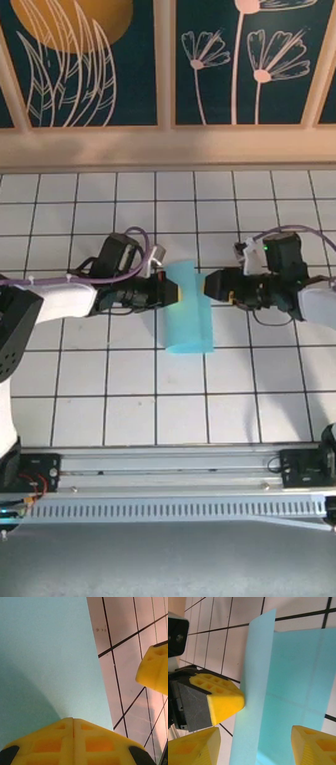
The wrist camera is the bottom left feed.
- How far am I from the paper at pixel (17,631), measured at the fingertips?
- It's 7.4cm.
